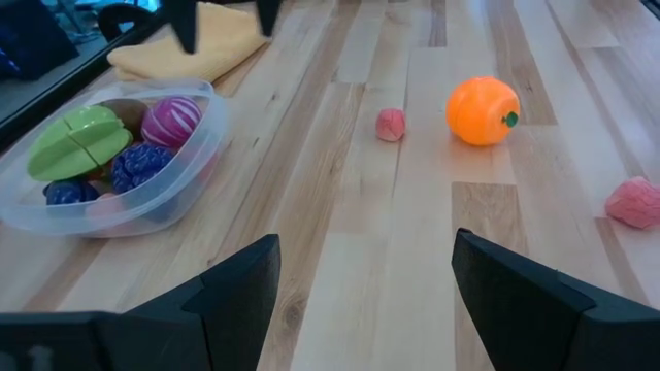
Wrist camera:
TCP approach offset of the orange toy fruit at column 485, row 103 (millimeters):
170
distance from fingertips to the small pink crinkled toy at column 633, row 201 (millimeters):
205
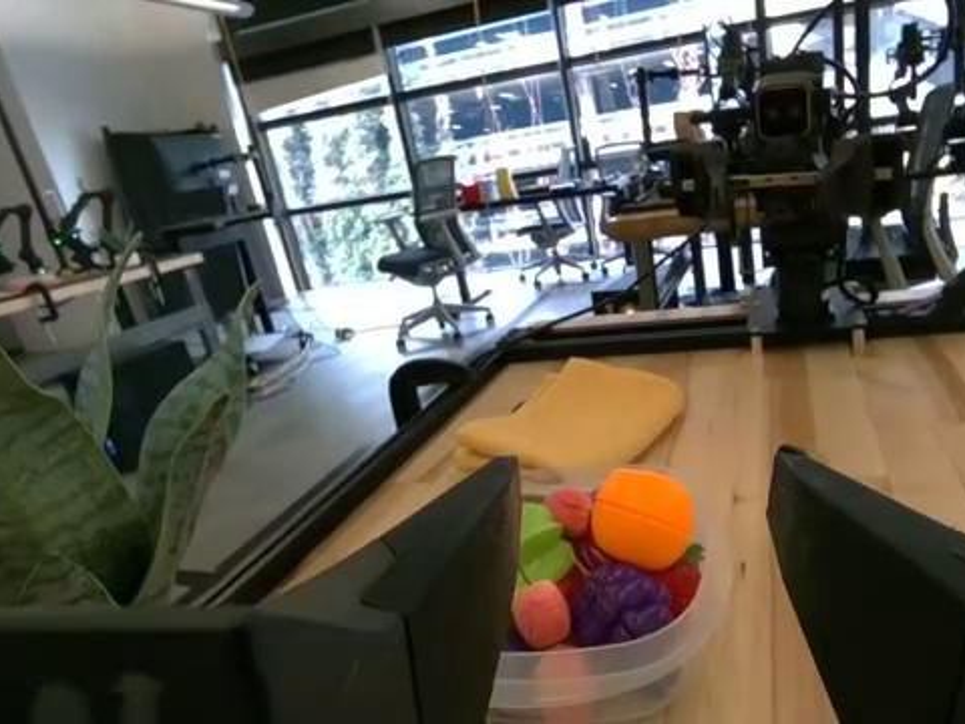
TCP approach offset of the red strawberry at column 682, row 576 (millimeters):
177
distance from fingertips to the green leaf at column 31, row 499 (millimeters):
202
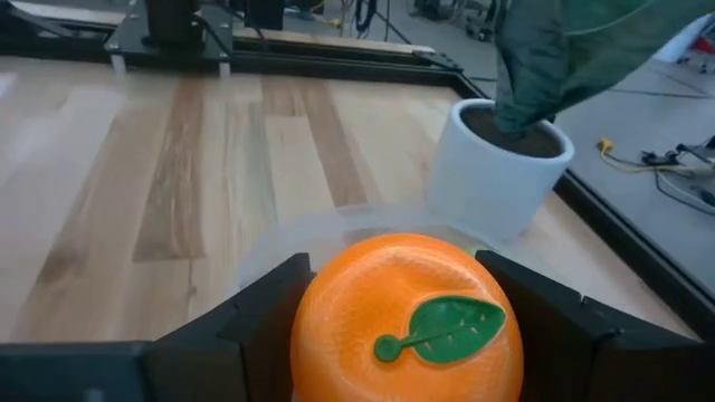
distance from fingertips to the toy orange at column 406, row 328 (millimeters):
36
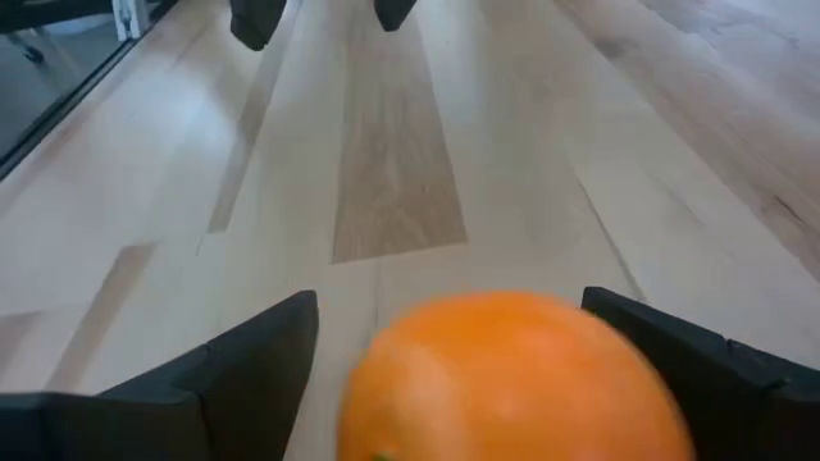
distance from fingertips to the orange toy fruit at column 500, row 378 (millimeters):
46
